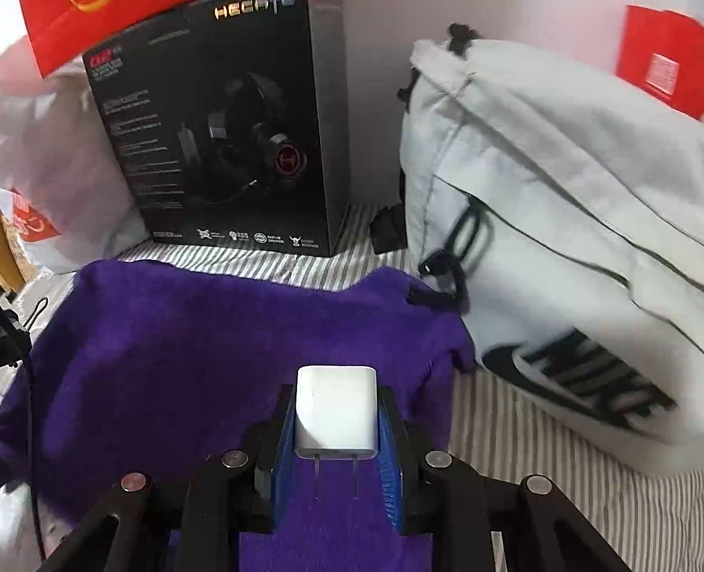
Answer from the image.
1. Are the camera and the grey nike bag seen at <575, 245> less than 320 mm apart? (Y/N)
Y
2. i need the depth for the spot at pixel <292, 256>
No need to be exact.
approx. 309 mm
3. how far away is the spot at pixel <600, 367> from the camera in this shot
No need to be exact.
approx. 132 mm
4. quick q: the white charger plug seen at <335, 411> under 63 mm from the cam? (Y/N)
N
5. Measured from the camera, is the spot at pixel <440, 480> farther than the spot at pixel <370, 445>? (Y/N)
N
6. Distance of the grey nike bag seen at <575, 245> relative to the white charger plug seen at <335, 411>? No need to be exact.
approx. 134 mm
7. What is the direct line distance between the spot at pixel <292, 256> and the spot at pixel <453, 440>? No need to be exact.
approx. 210 mm
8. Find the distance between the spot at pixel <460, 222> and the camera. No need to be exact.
approx. 160 mm
